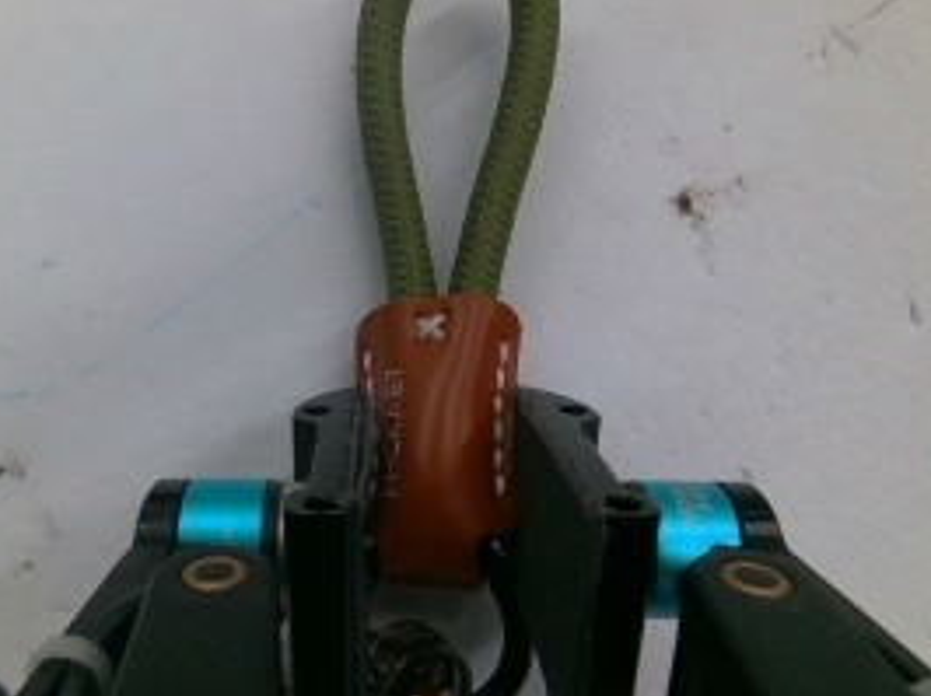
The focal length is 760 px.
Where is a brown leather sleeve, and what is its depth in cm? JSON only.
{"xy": [439, 341], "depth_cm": 9.0}
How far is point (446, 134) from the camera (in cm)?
12.3
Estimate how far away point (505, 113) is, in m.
0.09
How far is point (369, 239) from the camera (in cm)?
12.0
